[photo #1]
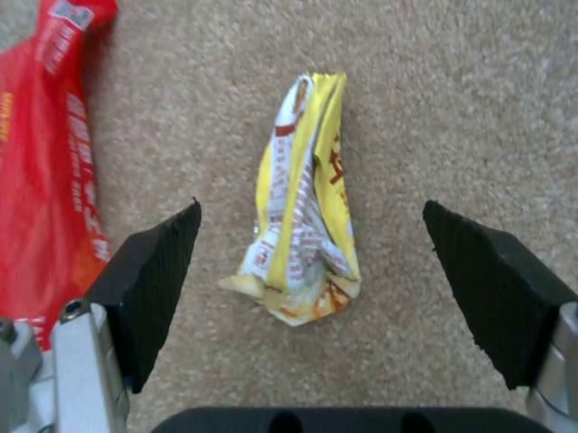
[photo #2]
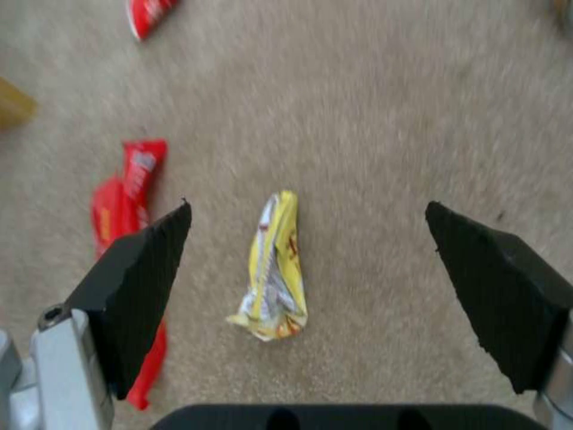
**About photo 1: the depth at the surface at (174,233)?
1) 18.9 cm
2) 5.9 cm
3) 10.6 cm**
3

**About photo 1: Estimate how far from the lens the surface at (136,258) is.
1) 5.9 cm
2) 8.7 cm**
2

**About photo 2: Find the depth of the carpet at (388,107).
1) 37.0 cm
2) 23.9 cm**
2

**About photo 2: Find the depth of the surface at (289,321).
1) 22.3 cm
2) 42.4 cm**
1

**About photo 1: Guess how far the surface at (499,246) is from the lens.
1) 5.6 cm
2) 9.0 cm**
2

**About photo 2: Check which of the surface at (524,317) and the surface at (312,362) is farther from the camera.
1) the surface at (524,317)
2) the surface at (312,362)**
2

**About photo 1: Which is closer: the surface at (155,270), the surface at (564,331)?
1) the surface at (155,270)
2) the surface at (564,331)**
2

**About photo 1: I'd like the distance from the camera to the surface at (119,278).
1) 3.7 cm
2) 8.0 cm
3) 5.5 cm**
2

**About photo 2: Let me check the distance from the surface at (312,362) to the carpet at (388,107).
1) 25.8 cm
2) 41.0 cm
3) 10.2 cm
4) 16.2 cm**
4

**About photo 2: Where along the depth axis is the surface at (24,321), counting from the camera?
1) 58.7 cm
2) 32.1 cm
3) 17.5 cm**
2

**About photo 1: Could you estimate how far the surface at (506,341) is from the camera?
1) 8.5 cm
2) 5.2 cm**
1

